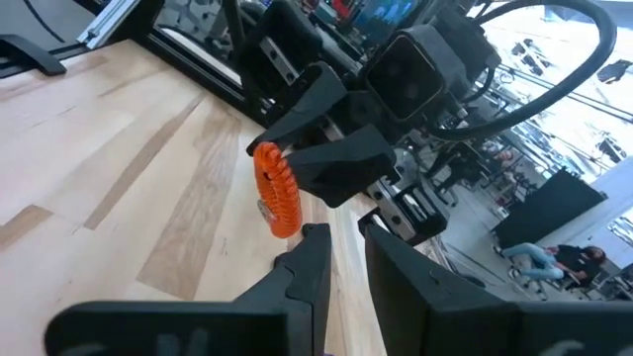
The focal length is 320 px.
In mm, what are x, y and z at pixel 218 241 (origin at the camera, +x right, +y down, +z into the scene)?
(-100, 59, 317)

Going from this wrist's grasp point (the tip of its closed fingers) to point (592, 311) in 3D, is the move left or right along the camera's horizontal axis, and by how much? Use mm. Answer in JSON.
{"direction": "right", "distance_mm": 20}

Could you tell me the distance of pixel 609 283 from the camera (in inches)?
138.10

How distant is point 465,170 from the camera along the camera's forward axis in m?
4.446

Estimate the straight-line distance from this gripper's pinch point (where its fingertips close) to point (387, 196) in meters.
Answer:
0.108

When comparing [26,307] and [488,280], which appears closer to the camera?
[26,307]

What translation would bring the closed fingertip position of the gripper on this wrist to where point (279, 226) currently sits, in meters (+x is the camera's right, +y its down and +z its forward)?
(-0.030, 0.004, 0.048)

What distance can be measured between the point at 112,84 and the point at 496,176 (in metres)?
5.037

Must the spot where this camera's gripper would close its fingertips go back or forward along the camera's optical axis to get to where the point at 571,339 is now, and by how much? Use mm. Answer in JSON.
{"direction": "back", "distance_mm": 72}

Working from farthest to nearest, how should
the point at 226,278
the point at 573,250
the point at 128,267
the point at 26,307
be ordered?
the point at 573,250, the point at 226,278, the point at 128,267, the point at 26,307

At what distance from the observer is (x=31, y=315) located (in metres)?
0.181

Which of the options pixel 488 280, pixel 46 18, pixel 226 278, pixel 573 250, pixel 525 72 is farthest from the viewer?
pixel 525 72

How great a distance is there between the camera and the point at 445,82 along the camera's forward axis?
19.7cm

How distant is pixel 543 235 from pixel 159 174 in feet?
16.235

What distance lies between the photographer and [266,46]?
224mm

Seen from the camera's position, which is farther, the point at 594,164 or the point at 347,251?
the point at 594,164

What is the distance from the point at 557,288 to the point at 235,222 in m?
4.793

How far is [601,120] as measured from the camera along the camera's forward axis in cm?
391.7

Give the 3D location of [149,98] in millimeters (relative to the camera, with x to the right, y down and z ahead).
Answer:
(-224, -109, 423)

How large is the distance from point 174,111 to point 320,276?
43.7cm

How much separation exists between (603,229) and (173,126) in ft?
15.766

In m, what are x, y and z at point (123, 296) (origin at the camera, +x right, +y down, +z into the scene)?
(-0.136, 0.079, 0.221)

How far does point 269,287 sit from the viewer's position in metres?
0.064

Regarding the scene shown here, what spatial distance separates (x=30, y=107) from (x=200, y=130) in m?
0.186

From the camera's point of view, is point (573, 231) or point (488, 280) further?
point (573, 231)

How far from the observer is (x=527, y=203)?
4349 millimetres

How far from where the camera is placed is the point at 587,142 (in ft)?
13.076
